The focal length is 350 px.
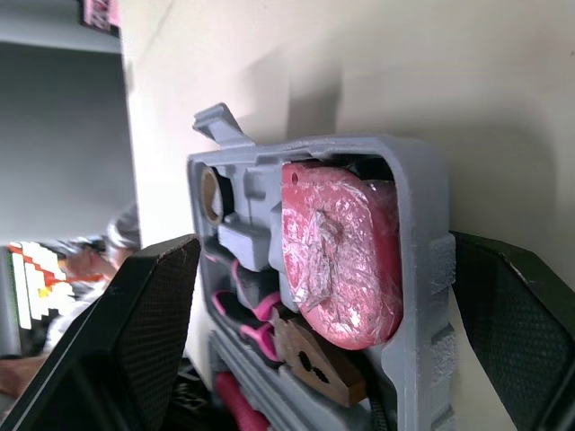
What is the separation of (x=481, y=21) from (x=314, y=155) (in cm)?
5.2

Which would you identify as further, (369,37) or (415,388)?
(369,37)

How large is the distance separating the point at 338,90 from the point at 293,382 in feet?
0.393

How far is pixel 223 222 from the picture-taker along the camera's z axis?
20.7 centimetres

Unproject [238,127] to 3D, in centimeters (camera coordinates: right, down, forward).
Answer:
(-1.9, -3.4, 13.6)

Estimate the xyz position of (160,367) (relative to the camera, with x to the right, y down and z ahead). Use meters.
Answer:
(-0.026, 0.031, 0.070)

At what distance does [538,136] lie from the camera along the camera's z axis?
0.072 m

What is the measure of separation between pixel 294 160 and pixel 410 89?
0.140 feet

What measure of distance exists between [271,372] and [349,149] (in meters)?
0.129

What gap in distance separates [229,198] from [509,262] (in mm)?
157

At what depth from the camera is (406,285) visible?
7.9 centimetres

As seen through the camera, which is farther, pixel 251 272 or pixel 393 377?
pixel 251 272

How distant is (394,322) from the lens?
89mm

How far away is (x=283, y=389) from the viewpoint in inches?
6.37

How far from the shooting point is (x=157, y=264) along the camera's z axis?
0.071 meters

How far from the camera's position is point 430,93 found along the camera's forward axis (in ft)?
0.303

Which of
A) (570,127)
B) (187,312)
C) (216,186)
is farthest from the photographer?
(216,186)

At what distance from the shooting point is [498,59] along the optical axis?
77 mm

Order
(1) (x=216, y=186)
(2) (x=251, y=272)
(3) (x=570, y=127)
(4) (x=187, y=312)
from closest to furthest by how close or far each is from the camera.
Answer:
(3) (x=570, y=127), (4) (x=187, y=312), (2) (x=251, y=272), (1) (x=216, y=186)

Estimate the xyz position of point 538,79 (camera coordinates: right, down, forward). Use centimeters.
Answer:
(5.2, -2.8, 7.1)

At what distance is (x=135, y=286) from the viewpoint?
6.5 cm

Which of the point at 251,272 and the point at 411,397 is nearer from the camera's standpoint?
the point at 411,397

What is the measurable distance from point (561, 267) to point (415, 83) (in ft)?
0.188
